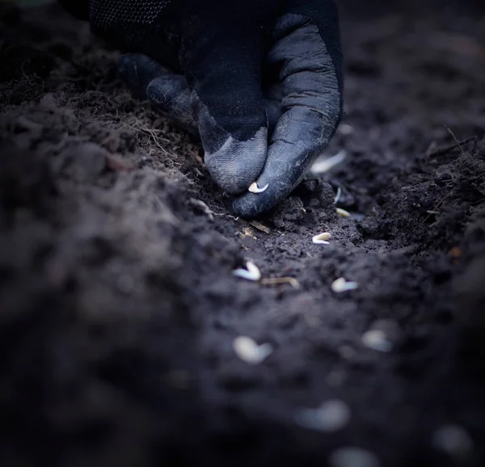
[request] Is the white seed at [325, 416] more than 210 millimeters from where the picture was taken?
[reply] Nope
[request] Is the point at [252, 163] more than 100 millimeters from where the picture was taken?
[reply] Yep
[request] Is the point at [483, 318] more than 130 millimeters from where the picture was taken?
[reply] Yep
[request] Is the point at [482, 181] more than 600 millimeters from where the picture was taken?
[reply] Nope
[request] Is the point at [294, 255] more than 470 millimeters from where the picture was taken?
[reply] Nope
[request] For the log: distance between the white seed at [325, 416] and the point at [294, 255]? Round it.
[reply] 7 centimeters
